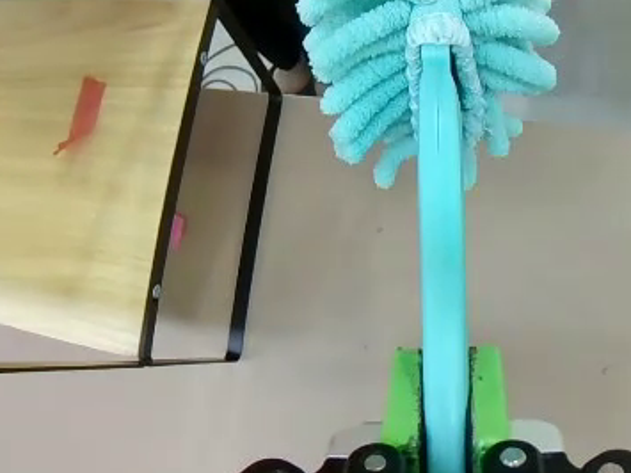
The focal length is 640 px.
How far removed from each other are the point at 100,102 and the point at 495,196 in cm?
28.0

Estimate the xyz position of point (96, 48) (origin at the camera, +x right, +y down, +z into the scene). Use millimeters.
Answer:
(-130, -106, 350)

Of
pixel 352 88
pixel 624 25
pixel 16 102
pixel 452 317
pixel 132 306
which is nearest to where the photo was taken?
pixel 452 317

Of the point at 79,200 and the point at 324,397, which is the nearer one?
the point at 79,200

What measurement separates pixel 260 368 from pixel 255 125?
186 mm

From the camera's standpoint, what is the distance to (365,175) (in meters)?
0.475

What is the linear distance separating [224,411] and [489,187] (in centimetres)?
25.8

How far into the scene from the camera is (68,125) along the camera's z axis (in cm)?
34.5

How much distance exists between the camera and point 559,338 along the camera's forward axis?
433mm

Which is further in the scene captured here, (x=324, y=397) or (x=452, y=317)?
(x=324, y=397)

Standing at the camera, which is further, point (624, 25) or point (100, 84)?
point (624, 25)

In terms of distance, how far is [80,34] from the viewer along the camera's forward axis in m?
0.354

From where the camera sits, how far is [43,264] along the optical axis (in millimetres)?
335

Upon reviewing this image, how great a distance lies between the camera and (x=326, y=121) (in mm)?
486

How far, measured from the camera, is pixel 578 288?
0.435 metres

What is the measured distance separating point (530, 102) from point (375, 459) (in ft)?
4.514

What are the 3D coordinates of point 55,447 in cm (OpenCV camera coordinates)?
(-22.0, 17.6, 49.1)

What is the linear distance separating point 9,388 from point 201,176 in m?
0.251

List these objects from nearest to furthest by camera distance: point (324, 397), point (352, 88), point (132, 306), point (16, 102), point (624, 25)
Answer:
1. point (352, 88)
2. point (132, 306)
3. point (16, 102)
4. point (324, 397)
5. point (624, 25)

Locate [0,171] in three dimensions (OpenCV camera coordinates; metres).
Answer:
(-0.188, -0.035, 0.350)

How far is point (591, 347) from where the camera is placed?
0.428 m

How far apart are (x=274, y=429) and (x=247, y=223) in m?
0.154

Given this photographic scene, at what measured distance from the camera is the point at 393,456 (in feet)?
0.347
